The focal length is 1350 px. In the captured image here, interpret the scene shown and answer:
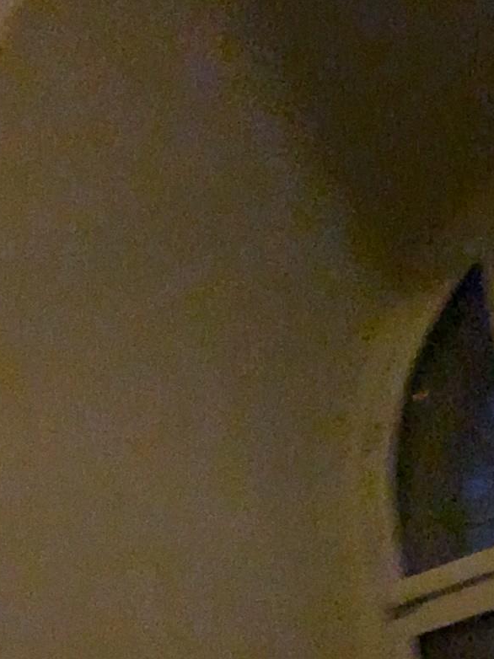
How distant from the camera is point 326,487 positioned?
3.79 m

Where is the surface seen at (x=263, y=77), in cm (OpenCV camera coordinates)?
(4, -64, 340)

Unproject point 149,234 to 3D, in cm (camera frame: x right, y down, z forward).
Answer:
(-25, -24, 346)

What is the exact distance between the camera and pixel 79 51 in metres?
3.21

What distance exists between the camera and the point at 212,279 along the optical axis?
11.8 ft

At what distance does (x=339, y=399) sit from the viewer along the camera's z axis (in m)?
3.87

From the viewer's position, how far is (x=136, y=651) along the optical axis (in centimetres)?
314

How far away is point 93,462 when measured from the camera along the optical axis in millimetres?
3290

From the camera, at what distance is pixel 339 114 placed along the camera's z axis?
3.53 metres

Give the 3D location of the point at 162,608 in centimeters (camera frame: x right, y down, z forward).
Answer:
(-20, 67, 325)

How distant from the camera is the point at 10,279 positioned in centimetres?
325

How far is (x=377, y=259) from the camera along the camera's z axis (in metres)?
3.83
